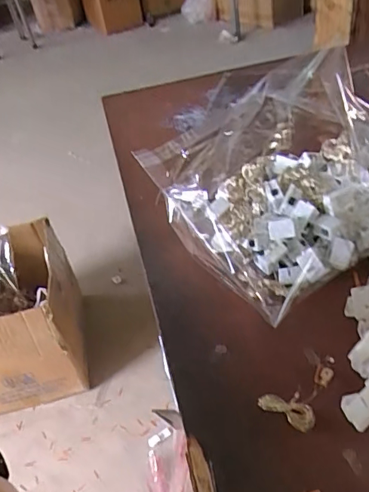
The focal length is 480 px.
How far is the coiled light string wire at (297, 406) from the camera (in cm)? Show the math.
Endpoints: (261, 409), (333, 358)
Real span ≈ 6.9 cm
Span in pixels = sqrt((333 - 261)^2 + (409 - 358)^2) = 88 px
Distance from the camera = focal length * real span / span in pixels = 480 * 6.9 / 88 = 37.6 cm
